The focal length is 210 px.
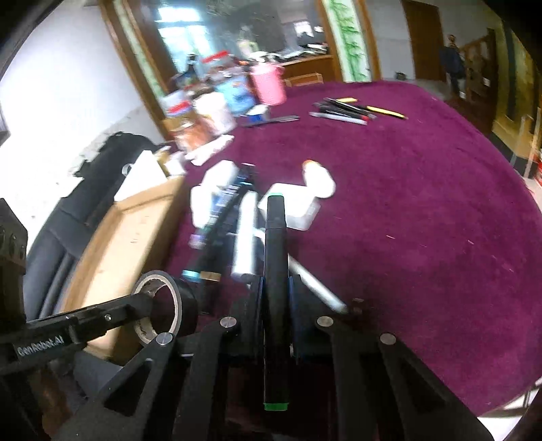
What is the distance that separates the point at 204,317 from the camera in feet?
0.585

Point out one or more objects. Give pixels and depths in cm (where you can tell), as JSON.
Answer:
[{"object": "purple-clothed bench", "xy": [423, 210], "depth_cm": 18.1}, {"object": "tape roll", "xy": [163, 305]}, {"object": "cardboard box", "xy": [129, 237], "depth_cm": 31.1}, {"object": "black marker", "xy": [275, 271], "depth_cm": 12.0}]

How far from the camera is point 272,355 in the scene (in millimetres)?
91

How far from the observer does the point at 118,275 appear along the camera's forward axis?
248 mm

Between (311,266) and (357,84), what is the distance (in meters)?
0.702

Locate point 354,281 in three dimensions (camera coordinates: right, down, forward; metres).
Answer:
(0.069, 0.044, 0.162)

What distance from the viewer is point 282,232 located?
14.7 cm

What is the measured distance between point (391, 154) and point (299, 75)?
3.698ft

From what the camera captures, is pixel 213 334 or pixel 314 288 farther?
pixel 314 288

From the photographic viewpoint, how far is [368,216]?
0.201 meters

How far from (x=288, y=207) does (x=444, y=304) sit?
0.176m

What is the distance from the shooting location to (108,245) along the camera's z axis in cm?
32.3

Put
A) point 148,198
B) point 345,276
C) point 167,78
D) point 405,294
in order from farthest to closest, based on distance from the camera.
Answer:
1. point 167,78
2. point 148,198
3. point 345,276
4. point 405,294

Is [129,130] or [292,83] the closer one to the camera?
[292,83]

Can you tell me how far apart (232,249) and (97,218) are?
3.944 ft

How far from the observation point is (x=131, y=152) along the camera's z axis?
47.13 inches

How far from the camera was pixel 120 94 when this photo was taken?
3.666ft

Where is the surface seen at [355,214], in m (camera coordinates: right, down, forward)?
(0.088, -0.016, 0.208)
